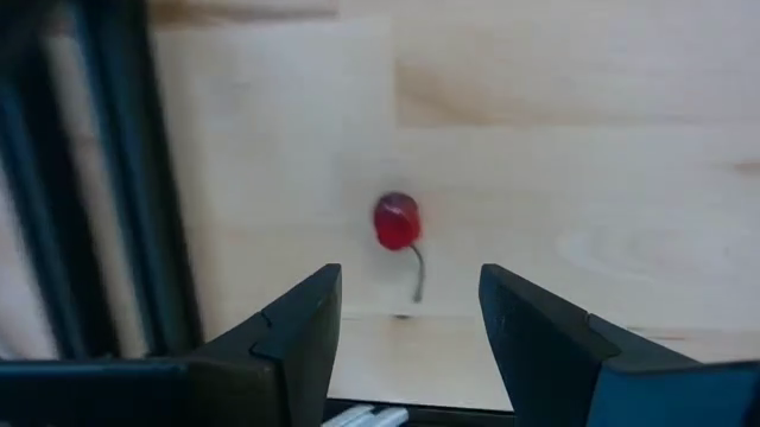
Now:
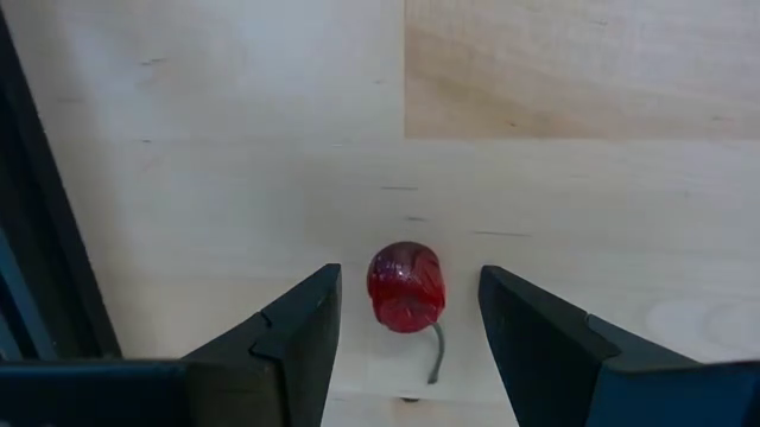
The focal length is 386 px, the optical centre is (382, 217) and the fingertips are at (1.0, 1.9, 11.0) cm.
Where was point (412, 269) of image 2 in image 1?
[400, 212]
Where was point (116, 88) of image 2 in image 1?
[217, 102]
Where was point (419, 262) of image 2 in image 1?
[405, 207]
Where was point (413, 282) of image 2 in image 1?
[401, 220]
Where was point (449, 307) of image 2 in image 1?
[426, 238]
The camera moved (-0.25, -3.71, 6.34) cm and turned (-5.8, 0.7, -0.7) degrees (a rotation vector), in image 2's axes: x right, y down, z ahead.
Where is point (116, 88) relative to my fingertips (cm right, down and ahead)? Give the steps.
In image 1: (217, 102)
Lens distortion: small
With the camera's turn undone = (217, 102) rotated by (5.8, -0.7, 0.7) degrees = (207, 55)
Disparity in x = 207 - 116 = 91 px
Pixels from centre = 207 - 382 = -175 px
Depth = (focal length × move right - pixels from centre × move ahead) / disparity = (386 × (-0.25) - (-175) × 6.34) / 91 = (-96.5 - (-1109.5)) / 91 = 1013 / 91 = 11.1 cm
Right of the camera ≈ -7.8 cm
Down from the camera ≈ -3.8 cm
Offset = (right, down, depth) - fingertips = (-7.8, -3.8, 11.1) - (1.0, 1.9, 11.0) = (-8.8, -5.7, 0.1) cm
If I closed now, would that point be between the fingertips? no
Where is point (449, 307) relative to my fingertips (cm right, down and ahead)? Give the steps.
In image 1: (426, 238)
Lens distortion: small
With the camera's turn undone = (426, 238) rotated by (5.8, -0.7, 0.7) degrees = (421, 199)
Disparity in y = 199 - 307 = -108 px
Pixels from centre = 199 - 217 = -18 px
Depth = (focal length × move down - pixels from centre × move ahead) / disparity = (386 × (-3.71) - (-18) × 6.34) / (-108) = (-1432.06 - (-114.12)) / (-108) = -1317.94 / (-108) = 12.2 cm
Right of the camera = (x - centre x) × depth / focal length = (449 - 382) × 12.2 / 386 = 2.1 cm
Down from the camera = (y - centre y) × depth / focal length = (307 - 217) × 12.2 / 386 = 2.8 cm
Offset = (right, down, depth) - fingertips = (2.1, 2.8, 12.2) - (1.0, 1.9, 11.0) = (1.1, 0.9, 1.2) cm
If I closed now, would that point be between the fingertips? maybe
